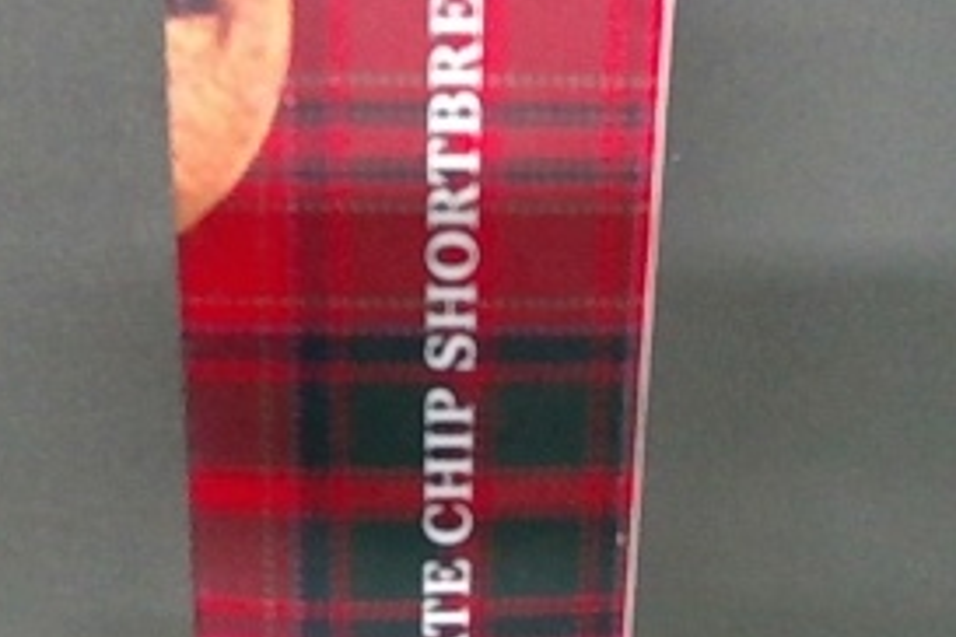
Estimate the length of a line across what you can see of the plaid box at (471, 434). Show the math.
Real size ~ 3.8 cm
Edge pixels: (187, 434), (639, 434)
Apparent size = 639 - 187 = 452 px
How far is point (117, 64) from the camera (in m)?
0.184
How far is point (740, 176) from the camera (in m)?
0.192
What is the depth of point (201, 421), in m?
0.113
